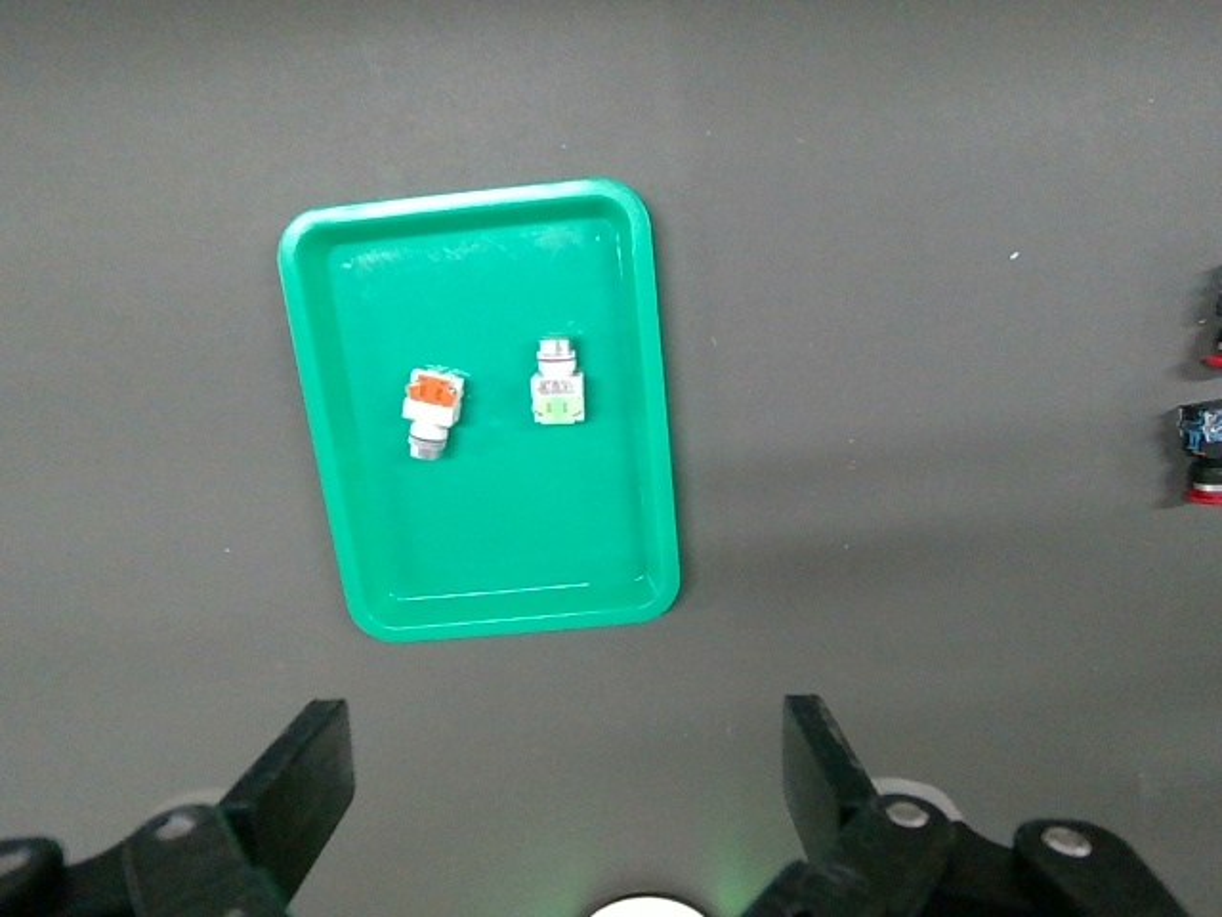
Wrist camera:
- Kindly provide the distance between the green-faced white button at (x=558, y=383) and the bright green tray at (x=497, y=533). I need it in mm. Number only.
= 139
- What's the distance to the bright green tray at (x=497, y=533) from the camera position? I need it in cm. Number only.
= 59.6
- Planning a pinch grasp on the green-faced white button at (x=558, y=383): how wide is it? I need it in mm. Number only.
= 37
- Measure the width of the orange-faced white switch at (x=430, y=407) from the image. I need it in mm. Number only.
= 40
